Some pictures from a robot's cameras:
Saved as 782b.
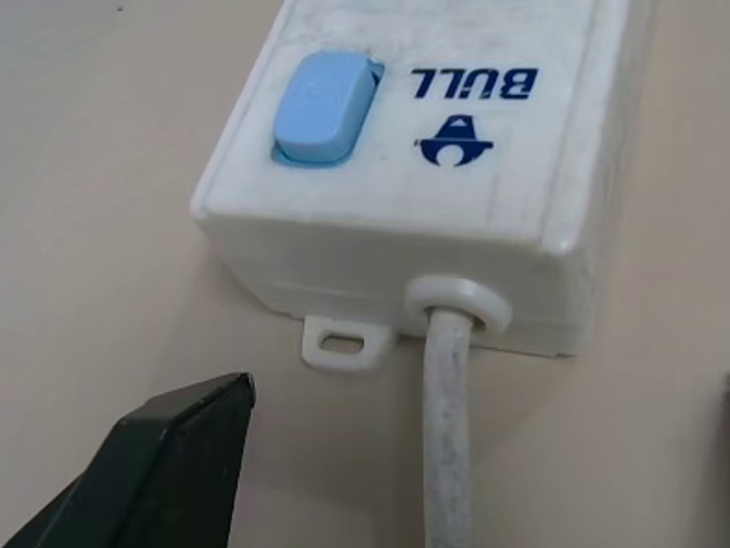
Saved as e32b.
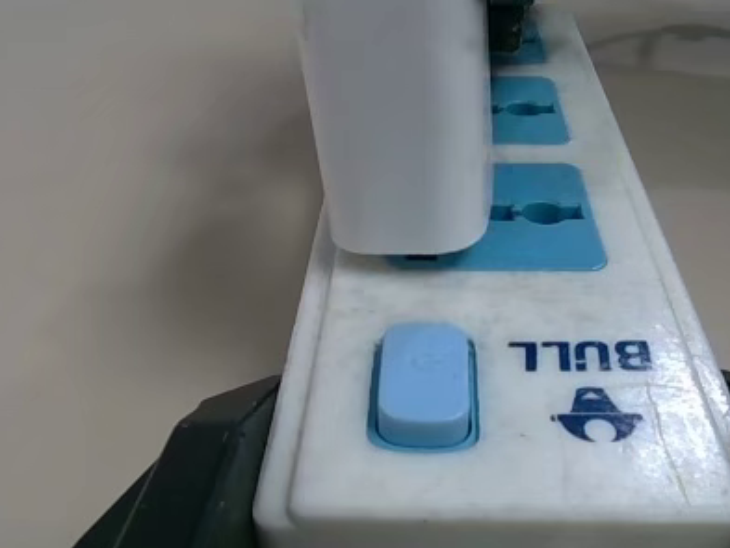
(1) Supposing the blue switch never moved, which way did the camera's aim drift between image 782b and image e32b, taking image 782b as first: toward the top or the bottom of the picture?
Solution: The top
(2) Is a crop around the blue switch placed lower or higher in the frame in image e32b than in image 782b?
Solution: Lower
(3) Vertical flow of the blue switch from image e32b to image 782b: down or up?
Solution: Up
